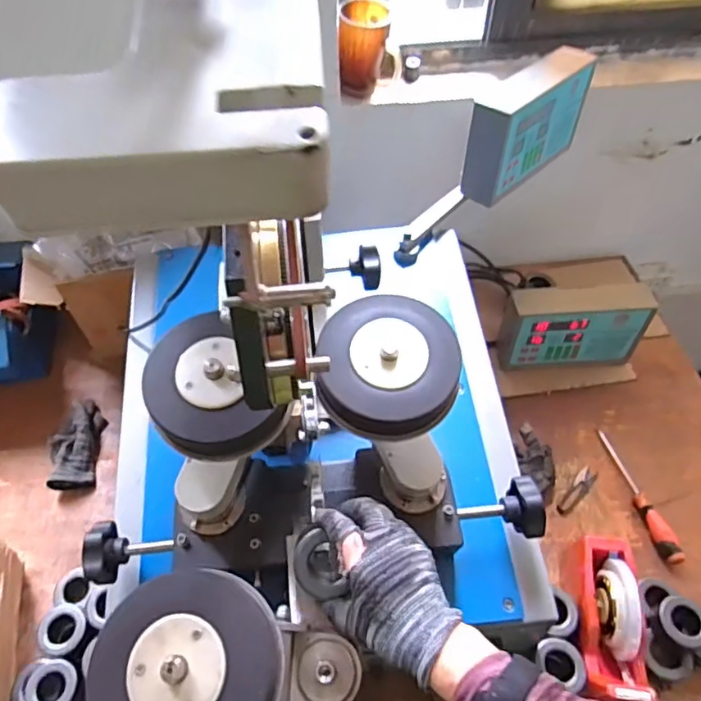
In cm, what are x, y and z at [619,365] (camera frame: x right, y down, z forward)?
(47.1, 2.5, 102.5)

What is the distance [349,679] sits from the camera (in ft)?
1.610

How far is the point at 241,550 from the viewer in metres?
0.596

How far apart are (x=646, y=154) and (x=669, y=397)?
1.393ft

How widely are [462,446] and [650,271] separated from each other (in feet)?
2.519

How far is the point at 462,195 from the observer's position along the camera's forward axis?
86.7 centimetres

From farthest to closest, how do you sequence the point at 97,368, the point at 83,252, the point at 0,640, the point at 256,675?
the point at 97,368 → the point at 83,252 → the point at 0,640 → the point at 256,675

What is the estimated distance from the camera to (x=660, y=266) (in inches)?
48.36

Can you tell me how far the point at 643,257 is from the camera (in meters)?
1.237

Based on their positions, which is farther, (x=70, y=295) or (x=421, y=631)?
(x=70, y=295)

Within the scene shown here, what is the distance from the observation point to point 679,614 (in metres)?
0.740

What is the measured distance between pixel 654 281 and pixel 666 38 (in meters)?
0.492

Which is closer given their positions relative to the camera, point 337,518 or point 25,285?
point 337,518

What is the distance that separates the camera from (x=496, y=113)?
2.460 feet

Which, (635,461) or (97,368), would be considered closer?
(635,461)

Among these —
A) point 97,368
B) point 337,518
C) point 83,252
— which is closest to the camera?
point 337,518

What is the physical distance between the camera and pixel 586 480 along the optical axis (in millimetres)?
905

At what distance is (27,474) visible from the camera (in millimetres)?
919

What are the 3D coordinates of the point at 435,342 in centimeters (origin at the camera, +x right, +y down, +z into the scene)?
(7.9, -0.8, 53.3)

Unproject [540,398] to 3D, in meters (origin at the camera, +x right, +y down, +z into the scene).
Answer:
(0.327, 0.083, 1.002)

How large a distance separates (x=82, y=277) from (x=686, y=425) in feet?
3.331

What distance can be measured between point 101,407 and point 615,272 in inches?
39.76

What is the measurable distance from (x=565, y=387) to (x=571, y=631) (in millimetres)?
416
